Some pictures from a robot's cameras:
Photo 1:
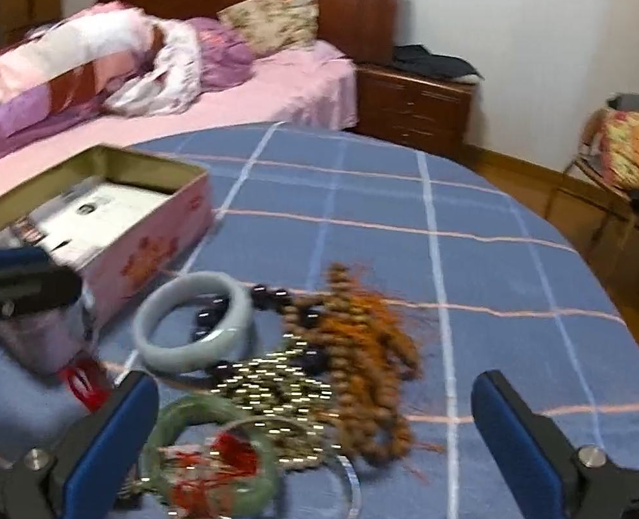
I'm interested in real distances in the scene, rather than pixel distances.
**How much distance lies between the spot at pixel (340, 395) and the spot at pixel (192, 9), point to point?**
2329mm

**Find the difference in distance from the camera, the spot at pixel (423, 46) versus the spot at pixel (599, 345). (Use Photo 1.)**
1585mm

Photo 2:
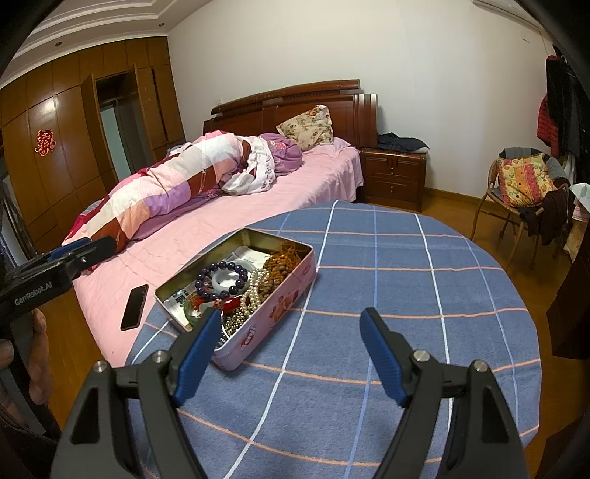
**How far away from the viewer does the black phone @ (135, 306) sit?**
526mm

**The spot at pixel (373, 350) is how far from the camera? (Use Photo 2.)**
88mm

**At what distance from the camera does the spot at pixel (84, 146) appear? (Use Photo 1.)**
810mm

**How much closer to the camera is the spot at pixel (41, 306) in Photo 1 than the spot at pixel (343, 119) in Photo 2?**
1493mm

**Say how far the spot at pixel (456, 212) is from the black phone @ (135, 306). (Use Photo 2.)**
2159mm

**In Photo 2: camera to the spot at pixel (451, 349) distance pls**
190mm

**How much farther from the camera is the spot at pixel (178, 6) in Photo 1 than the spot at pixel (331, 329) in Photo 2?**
1604mm

